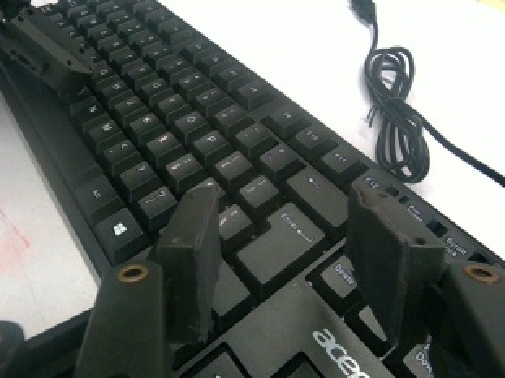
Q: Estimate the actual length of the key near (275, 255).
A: 3.4 centimetres
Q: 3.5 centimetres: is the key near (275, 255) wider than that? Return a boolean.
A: False
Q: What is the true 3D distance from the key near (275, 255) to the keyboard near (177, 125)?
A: 8.8 centimetres
